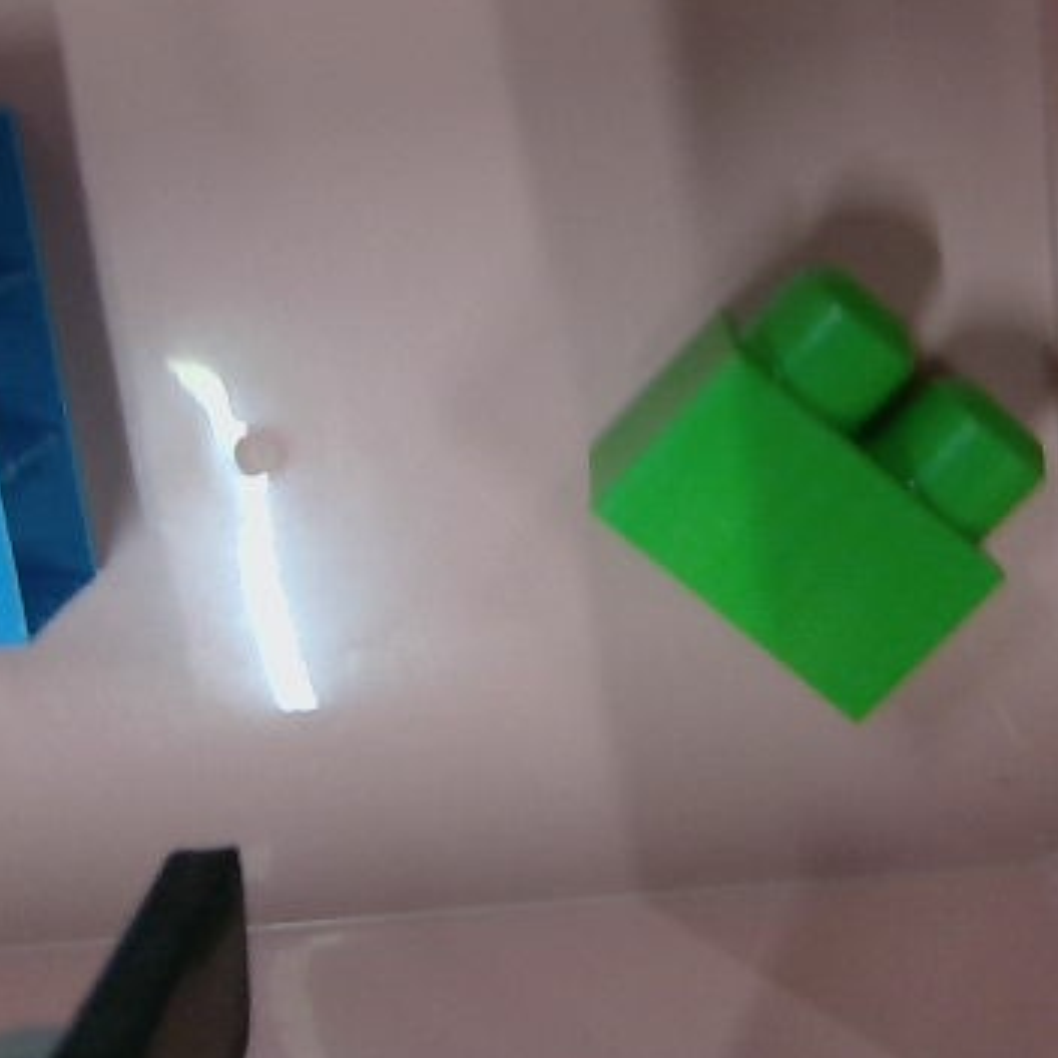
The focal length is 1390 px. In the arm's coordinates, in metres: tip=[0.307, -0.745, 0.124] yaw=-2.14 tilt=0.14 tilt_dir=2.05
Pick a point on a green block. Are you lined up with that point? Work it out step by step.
Green block: at (810, 536)
Going straight down, the gripper lands at: (664, 547)
Offset right in the image ~ 0.024 m
Offset up in the image ~ 0.014 m
Image right, in the arm's axes = (cos(yaw), sin(yaw)) = (cos(-2.14), sin(-2.14)) = (-0.539, -0.842)
Image up, in the arm's axes = (-sin(yaw), cos(yaw)) = (0.842, -0.539)
Move = offset right * image right + offset up * image up = 0.024 * (-0.539, -0.842) + 0.014 * (0.842, -0.539) = (-0.001, -0.028) m
Goal = tip + move = (0.307, -0.745) + (-0.001, -0.028) = (0.306, -0.773) m
Distance to move = sqrt((-0.001)**2 + (-0.028)**2) = 0.028 m
Lined up (within 0.02 m)? 0.028 >= 0.02, so no
